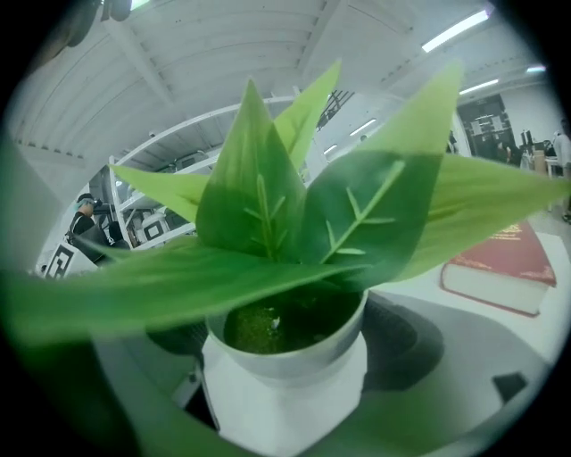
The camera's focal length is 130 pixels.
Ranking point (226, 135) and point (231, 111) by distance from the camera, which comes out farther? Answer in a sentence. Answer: Point (226, 135) sits farther back.
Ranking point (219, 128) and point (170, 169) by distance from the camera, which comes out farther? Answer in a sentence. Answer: Point (219, 128) sits farther back.
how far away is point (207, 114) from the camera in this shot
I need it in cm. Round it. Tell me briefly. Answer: 82 centimeters, roughly.
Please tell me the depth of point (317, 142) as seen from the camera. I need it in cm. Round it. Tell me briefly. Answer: Around 105 centimeters.
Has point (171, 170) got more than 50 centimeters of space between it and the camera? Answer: Yes
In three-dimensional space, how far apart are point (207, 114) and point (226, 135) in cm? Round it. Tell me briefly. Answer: About 42 centimeters apart.
